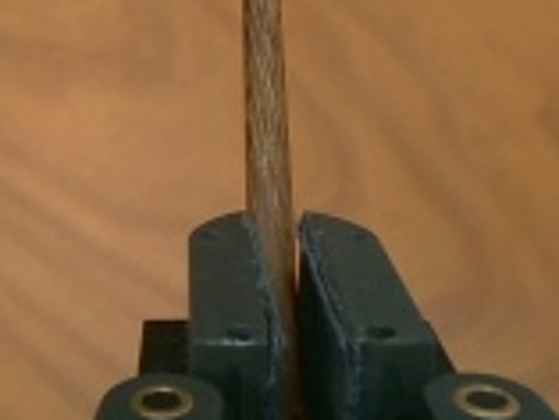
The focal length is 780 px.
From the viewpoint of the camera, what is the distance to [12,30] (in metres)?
0.192

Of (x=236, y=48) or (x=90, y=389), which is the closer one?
(x=90, y=389)

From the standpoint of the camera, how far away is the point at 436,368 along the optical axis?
7.8 cm

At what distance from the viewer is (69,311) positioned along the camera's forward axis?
0.158 meters

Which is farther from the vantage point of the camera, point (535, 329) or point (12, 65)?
point (12, 65)

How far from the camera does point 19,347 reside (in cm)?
15.3

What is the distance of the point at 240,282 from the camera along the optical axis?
8.7cm

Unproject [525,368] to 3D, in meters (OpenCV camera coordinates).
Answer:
(0.048, 0.032, 0.157)

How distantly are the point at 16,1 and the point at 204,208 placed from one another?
79mm

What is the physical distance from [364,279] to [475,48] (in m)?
0.122

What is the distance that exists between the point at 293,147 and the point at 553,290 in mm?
63

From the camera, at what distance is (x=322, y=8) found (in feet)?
0.652

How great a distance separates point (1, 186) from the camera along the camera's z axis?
0.171m

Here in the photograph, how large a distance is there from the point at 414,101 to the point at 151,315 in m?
0.080

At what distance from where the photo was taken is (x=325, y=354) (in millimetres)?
83

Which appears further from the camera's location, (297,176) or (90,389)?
(297,176)

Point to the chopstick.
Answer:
[265, 72]

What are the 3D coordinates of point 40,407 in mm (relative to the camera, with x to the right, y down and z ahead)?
(-47, 39, 148)
